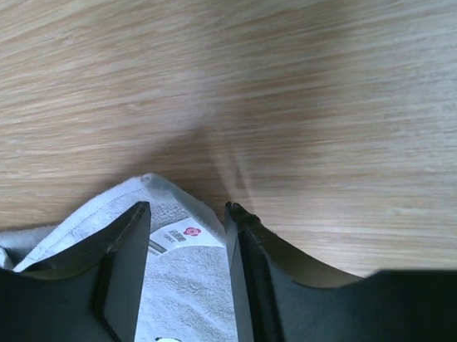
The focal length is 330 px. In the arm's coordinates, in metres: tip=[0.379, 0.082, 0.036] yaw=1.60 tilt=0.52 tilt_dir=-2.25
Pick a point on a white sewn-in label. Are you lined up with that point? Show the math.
White sewn-in label: at (183, 233)
Going straight down, the gripper lands at: (192, 200)
Error right in the image ≈ -0.007 m
Error up in the image ≈ -0.026 m
Image right, in the arm's axes = (cos(yaw), sin(yaw)) = (cos(1.60), sin(1.60)) = (-0.029, 1.000)
Image up, in the arm's axes = (-sin(yaw), cos(yaw)) = (-1.000, -0.029)
Move = error right * image right + error up * image up = -0.007 * (-0.029, 1.000) + (-0.026) * (-1.000, -0.029) = (0.026, -0.006) m
Target = tip + move = (0.379, 0.082) + (0.026, -0.006) = (0.405, 0.076) m
Length of the move = sqrt(0.026^2 + (-0.006)^2) = 0.027 m
Lined up (within 0.02 m)? 0.027 >= 0.02, so no
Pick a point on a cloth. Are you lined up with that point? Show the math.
Cloth: at (186, 308)
Going straight down, the gripper lands at: (192, 200)
Error right in the image ≈ -0.008 m
Error up in the image ≈ -0.102 m
Image right, in the arm's axes = (cos(yaw), sin(yaw)) = (cos(1.60), sin(1.60)) = (-0.029, 1.000)
Image up, in the arm's axes = (-sin(yaw), cos(yaw)) = (-1.000, -0.029)
Move = error right * image right + error up * image up = -0.008 * (-0.029, 1.000) + (-0.102) * (-1.000, -0.029) = (0.102, -0.005) m
Target = tip + move = (0.379, 0.082) + (0.102, -0.005) = (0.481, 0.077) m
Length of the move = sqrt(0.102^2 + (-0.005)^2) = 0.102 m
Lined up (within 0.02 m)? 0.102 >= 0.02, so no
